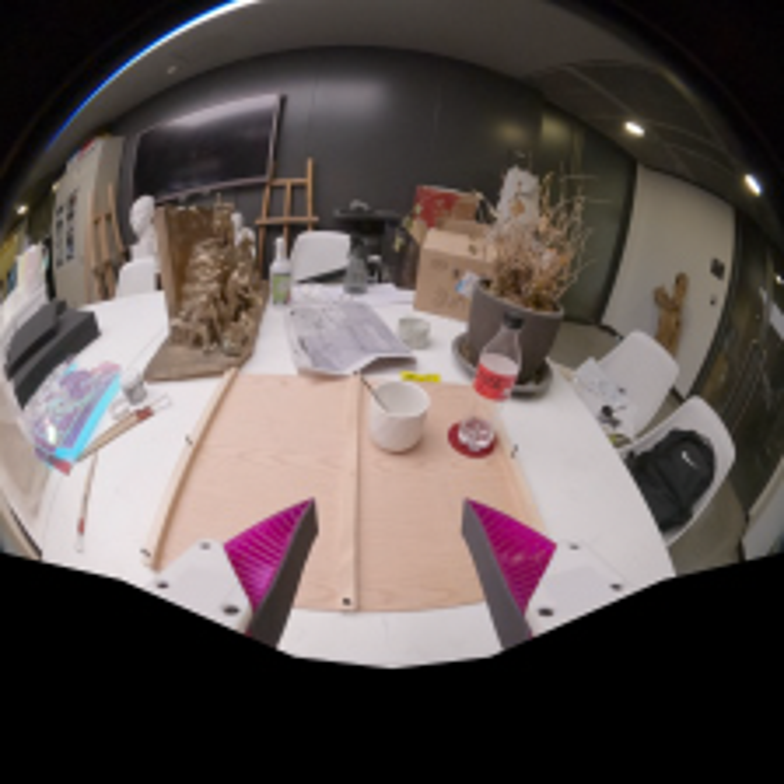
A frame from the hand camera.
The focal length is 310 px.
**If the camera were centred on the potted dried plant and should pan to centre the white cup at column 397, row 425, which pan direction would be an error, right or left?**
Right.

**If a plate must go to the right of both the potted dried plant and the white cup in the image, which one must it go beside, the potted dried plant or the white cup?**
The potted dried plant.

